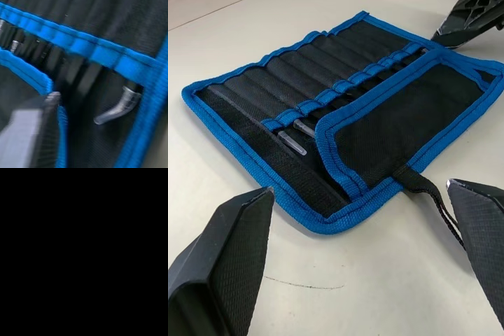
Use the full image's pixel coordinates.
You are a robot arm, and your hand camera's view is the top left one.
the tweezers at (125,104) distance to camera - 9.9 centimetres
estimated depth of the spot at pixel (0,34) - 21.6 centimetres
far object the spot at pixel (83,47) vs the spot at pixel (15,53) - The spot at pixel (15,53)
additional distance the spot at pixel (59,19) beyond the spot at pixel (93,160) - 4.5 centimetres
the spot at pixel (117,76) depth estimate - 10.5 centimetres
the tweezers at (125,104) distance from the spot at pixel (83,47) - 4.1 centimetres
